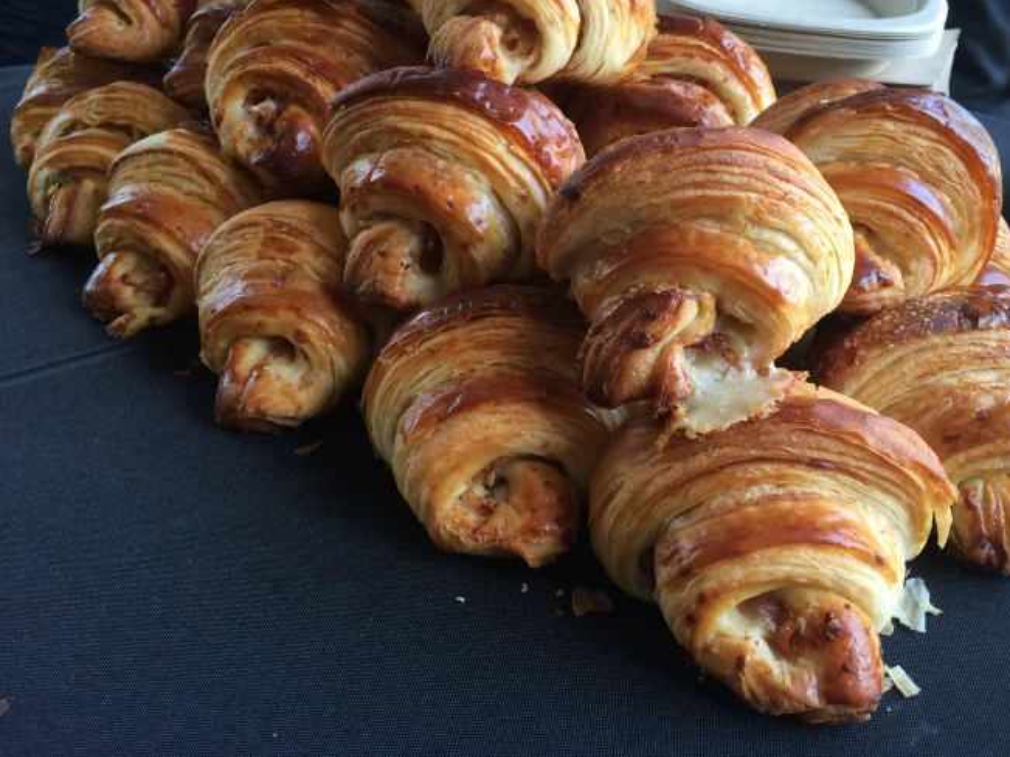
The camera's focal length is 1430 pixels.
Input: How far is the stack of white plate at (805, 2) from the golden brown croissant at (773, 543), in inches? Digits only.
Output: 15.8
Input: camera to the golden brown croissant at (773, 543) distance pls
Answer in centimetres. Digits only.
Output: 42.2
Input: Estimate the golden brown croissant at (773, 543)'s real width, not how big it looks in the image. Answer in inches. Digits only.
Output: 3.7
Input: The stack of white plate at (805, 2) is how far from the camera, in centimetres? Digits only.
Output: 74.4
